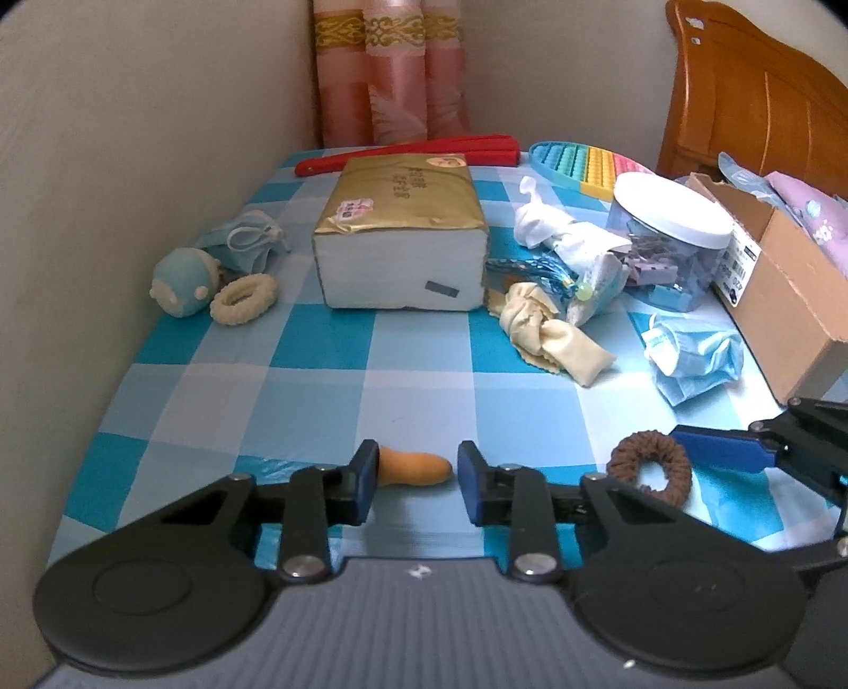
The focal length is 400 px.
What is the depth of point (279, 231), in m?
0.274
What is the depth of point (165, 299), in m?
0.225
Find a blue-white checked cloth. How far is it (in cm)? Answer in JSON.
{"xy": [286, 391], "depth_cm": 20.4}
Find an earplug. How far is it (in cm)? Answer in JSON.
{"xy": [398, 467], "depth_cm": 15.5}
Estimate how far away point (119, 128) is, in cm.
17.1
